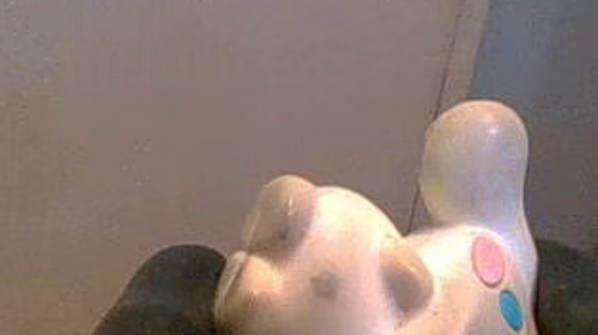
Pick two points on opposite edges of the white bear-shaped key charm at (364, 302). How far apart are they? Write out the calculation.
Physical span ≈ 3.4 cm
Opposite edges: (218, 295), (530, 312)
Apparent span = √((530 − 218)² + (312 − 295)²) = 312 px
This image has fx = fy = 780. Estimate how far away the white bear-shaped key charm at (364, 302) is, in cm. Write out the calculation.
Depth = focal length × physical span ÷ apparent span = 780 × 3.4 ÷ 312 = 8.5 cm
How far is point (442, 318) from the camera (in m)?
0.080
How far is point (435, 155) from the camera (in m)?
0.091
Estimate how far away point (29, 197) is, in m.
0.832
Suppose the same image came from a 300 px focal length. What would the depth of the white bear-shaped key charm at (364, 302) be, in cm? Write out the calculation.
Depth = focal length × physical span ÷ apparent span = 300 × 3.4 ÷ 312 = 3.3 cm
